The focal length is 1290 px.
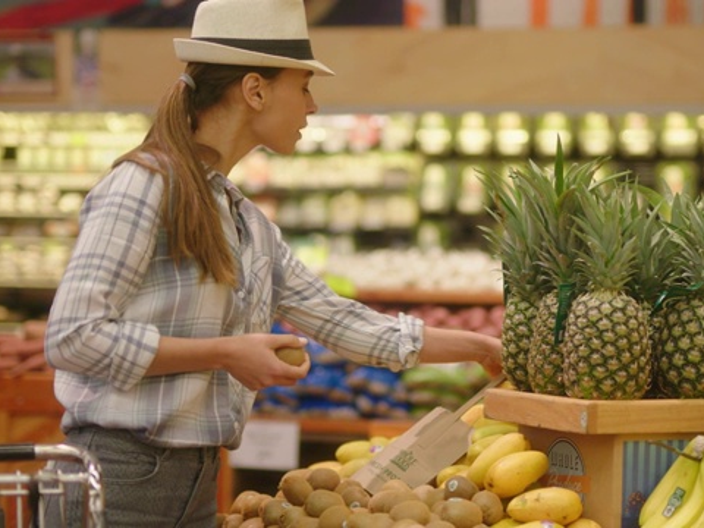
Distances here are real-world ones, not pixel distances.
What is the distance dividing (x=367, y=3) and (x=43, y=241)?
10.5 feet

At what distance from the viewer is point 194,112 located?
292 centimetres

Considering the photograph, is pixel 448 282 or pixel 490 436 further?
pixel 448 282

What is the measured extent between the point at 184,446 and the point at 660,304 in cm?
113

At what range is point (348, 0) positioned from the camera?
23.4 feet

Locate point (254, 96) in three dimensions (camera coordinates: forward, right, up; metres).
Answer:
(2.90, -0.22, 0.38)

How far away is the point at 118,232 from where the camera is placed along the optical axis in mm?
2653

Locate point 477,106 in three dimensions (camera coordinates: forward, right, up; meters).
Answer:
(6.90, 0.67, 0.85)

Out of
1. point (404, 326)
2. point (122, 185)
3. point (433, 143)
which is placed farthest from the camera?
point (433, 143)

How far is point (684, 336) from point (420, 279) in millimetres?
4590

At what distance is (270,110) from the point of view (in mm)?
2935

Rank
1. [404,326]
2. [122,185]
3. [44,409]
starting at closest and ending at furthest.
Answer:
[122,185], [404,326], [44,409]

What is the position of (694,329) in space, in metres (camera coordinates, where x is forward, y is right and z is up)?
(2.81, 0.75, -0.14)

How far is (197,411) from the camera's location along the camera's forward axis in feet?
9.10

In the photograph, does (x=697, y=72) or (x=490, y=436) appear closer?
(x=490, y=436)

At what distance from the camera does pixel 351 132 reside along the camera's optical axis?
27.7ft

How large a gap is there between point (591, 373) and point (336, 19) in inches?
185

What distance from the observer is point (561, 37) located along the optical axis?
685 centimetres

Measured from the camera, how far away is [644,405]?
109 inches

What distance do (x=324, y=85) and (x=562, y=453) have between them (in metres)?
4.30

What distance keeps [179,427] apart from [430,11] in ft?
15.6

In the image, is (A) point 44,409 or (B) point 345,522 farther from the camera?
(A) point 44,409

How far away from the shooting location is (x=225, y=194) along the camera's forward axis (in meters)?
2.93
